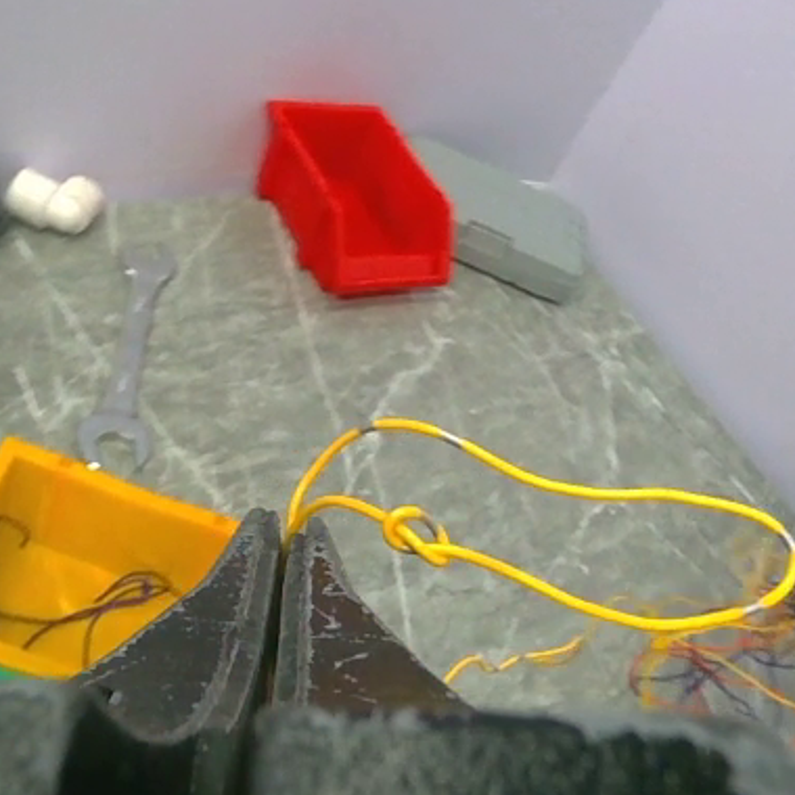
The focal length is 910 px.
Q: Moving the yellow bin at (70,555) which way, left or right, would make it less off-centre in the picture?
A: right
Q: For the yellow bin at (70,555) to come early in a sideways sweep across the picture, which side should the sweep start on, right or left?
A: left
